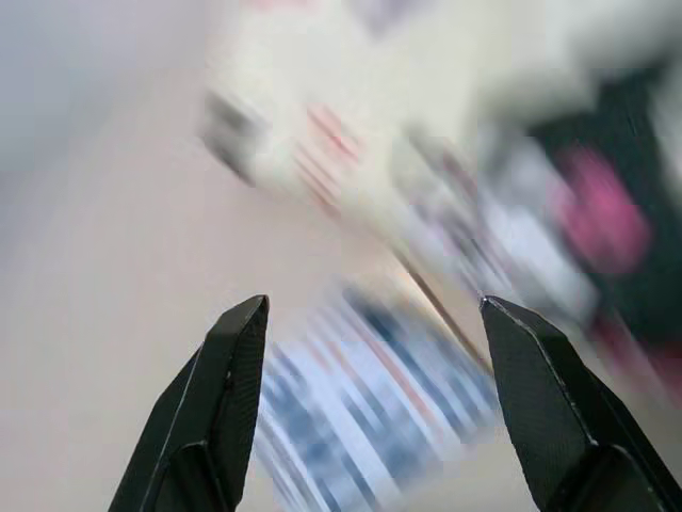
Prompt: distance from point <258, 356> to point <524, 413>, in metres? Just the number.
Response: 0.058

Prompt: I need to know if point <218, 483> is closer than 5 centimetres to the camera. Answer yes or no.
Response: no

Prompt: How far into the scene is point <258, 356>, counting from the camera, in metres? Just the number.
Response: 0.099

